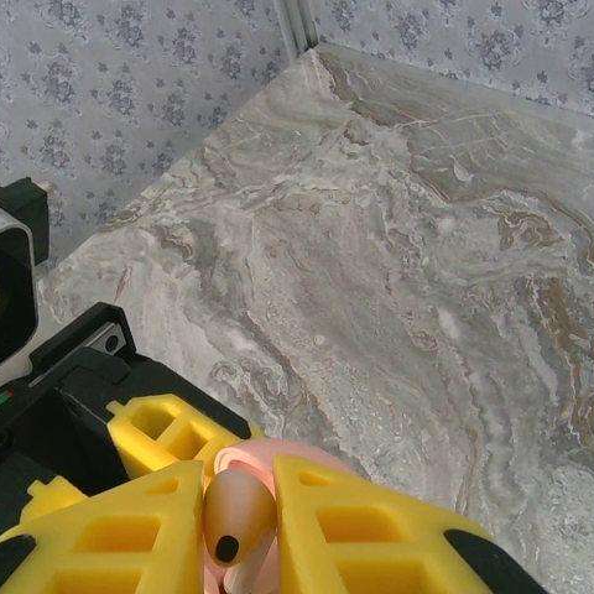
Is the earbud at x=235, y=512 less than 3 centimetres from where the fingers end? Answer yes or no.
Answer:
yes
